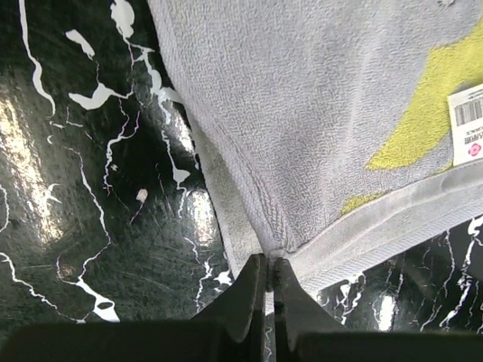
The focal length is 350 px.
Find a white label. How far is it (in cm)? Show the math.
Pixel: (471, 106)
Endpoints: (470, 88), (476, 158)
Apparent span = sqrt((476 - 470)^2 + (158 - 88)^2) = 70 px
Actual span: about 4.6 cm
Distance = focal length * actual span / apparent span = 350 * 4.6 / 70 = 23.0 cm
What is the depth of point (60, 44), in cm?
13.5
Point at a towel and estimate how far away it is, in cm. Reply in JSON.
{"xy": [313, 98], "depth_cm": 17.2}
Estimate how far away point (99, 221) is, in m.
0.169
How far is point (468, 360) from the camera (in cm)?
3.2
